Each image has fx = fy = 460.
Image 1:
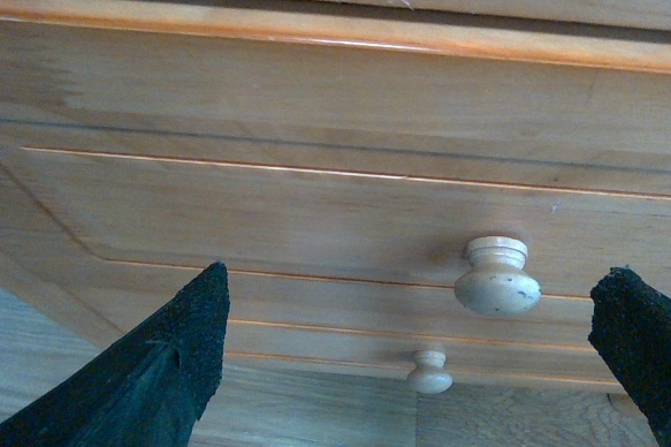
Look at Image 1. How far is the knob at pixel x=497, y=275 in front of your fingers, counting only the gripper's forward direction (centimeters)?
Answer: 1.8 centimeters
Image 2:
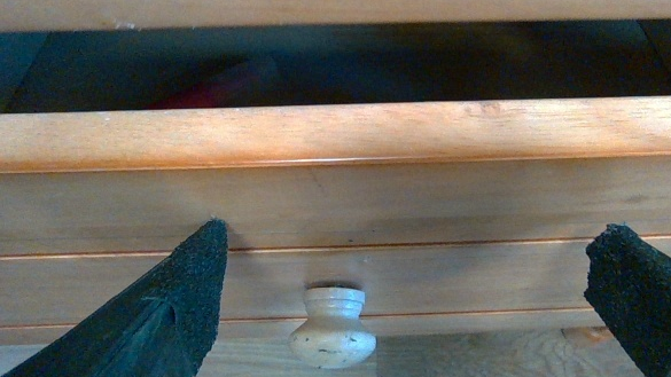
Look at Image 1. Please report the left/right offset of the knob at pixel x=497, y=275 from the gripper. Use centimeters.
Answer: right: 2.7 centimeters
